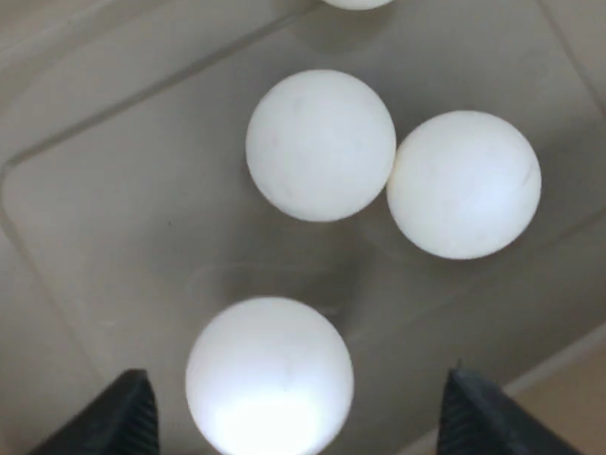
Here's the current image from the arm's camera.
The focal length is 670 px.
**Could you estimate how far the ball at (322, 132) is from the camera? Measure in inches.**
6.8 inches.

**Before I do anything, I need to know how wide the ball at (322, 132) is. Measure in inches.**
1.6 inches.

